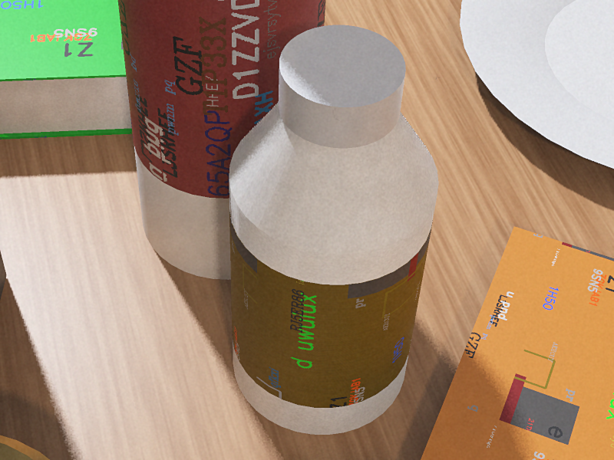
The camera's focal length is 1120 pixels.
[request] In terms of depth, which comes first from the camera: the bottle seen at (x=329, y=235) or the spot at (x=331, y=22)?
[reply] The bottle seen at (x=329, y=235)
[request] From the camera's point of view, is the spot at (x=317, y=206) more than 12 cm away?
[reply] Yes
[request] Give me the direct distance from the bottle seen at (x=329, y=235) to the spot at (x=317, y=206). Use cm.
[reply] 0.8 cm
[request] distance from the spot at (x=247, y=221) to the spot at (x=354, y=298)? Use cm.
[reply] 3.4 cm
[request] So how far away from us is the spot at (x=521, y=23) in this picture? Use cm.
[reply] 45.9 cm
[request] Next, the distance between the spot at (x=521, y=23) and the spot at (x=331, y=22). Use cm.
[reply] 7.9 cm
